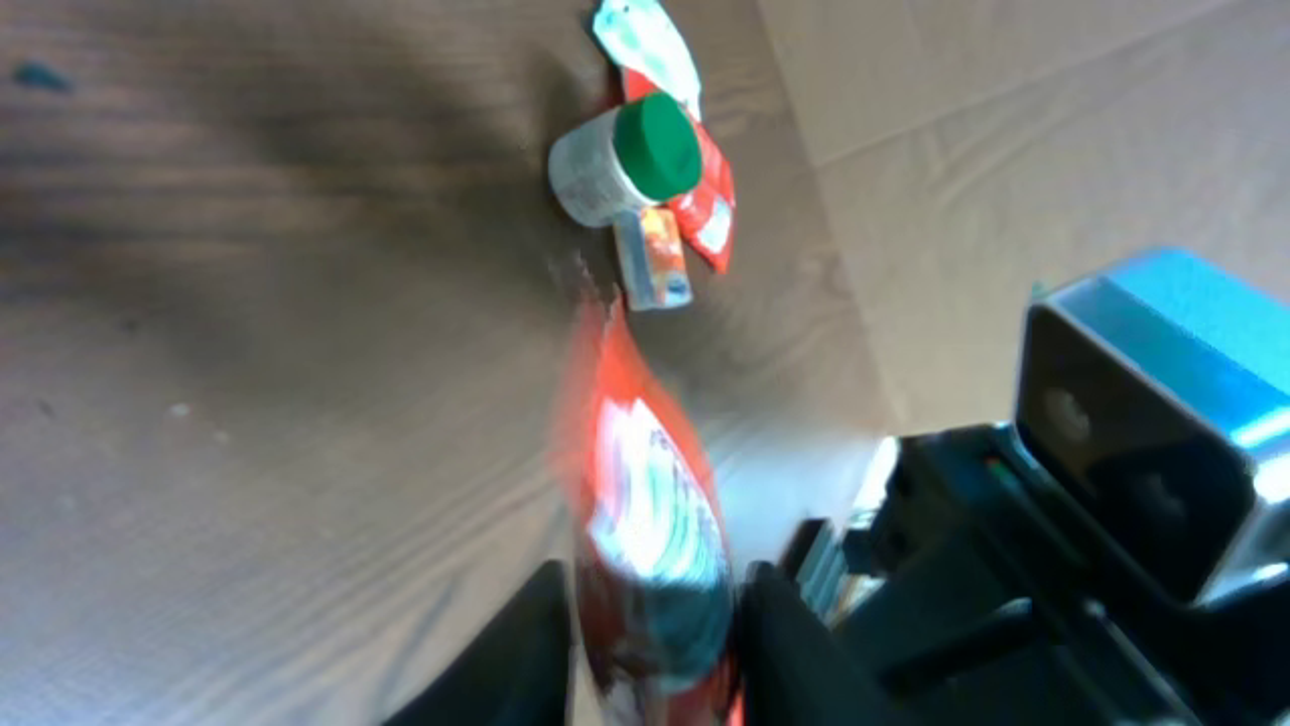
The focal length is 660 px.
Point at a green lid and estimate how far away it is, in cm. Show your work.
Pixel: (656, 142)
Endpoints: (638, 101), (676, 195)
Size in pixels = sqrt((676 - 638)**2 + (195 - 101)**2) = 101 px
Actual size ~ 6.0 cm
Distance = focal length * actual size / size in pixels = 660 * 6.0 / 101 = 39.2 cm
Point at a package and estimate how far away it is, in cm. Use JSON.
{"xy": [648, 234], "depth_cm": 47.8}
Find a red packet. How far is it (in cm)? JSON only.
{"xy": [700, 208], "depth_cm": 53.8}
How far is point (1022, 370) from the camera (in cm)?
12.3
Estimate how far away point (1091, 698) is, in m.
0.112
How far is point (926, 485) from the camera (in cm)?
15.4
